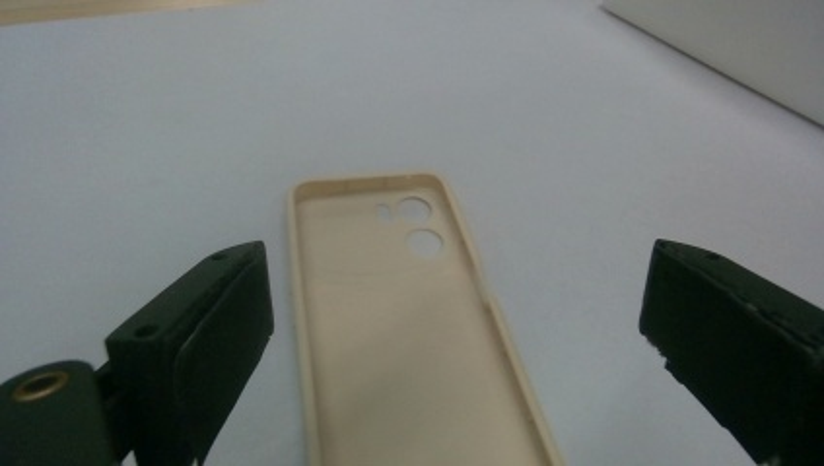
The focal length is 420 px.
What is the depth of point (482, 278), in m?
0.195
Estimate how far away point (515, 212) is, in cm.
22.7
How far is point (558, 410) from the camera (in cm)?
16.2
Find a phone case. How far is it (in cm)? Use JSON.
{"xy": [418, 399], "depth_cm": 15.8}
